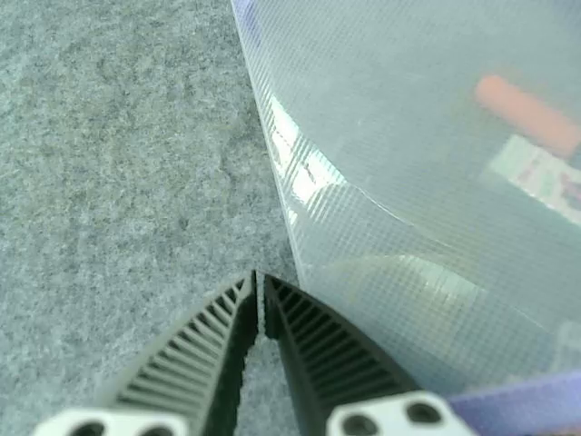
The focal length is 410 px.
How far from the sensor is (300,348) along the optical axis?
10.0 cm

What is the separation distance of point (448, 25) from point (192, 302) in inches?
6.04

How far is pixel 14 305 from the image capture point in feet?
0.540

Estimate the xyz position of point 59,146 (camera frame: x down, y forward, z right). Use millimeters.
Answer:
(-32, 182, -101)

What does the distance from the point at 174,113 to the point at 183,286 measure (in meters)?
0.076

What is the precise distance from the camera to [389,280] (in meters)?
0.149

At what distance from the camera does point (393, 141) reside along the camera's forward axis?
0.163 metres

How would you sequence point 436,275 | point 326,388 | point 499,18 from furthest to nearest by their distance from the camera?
1. point 499,18
2. point 436,275
3. point 326,388

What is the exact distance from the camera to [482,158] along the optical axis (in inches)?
6.13

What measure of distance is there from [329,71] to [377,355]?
0.123 metres

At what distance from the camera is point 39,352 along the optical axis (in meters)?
0.158

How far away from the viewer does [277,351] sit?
5.83 inches

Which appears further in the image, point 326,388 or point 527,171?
point 527,171

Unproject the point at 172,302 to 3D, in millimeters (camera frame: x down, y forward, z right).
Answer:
(32, 158, -45)

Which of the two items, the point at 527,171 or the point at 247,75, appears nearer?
the point at 527,171

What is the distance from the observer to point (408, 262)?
15.0 cm

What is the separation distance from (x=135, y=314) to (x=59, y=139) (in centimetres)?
8.8

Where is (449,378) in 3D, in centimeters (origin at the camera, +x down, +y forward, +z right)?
(5.4, 13.8, 5.4)

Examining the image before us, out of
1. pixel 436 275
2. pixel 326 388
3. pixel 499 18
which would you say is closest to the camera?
pixel 326 388

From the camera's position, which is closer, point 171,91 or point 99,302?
point 99,302

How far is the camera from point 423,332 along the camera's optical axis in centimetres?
14.3

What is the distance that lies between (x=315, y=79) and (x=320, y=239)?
2.73 inches

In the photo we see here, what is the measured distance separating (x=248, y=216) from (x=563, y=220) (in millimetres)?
115
